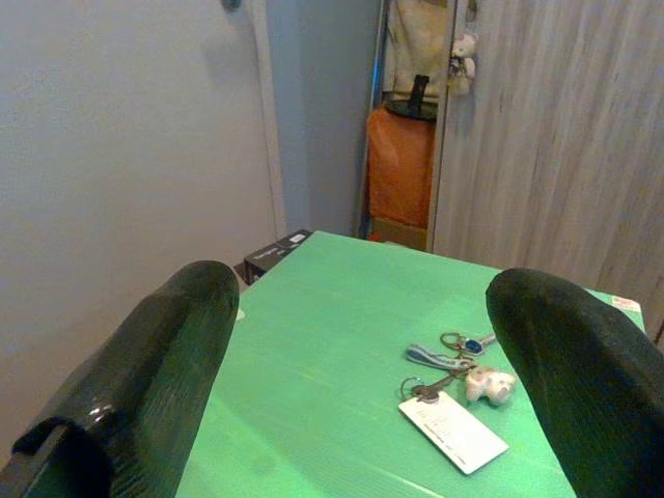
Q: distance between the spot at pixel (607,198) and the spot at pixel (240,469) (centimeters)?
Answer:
around 81 centimeters
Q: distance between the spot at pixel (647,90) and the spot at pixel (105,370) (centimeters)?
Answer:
around 92 centimeters
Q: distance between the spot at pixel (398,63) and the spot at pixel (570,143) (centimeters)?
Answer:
around 54 centimeters
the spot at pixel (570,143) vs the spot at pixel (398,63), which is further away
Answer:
the spot at pixel (398,63)
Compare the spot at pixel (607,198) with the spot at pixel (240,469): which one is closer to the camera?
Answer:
the spot at pixel (240,469)
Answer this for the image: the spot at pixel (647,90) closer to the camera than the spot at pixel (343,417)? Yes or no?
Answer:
no
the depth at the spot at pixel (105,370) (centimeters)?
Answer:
around 6 centimeters
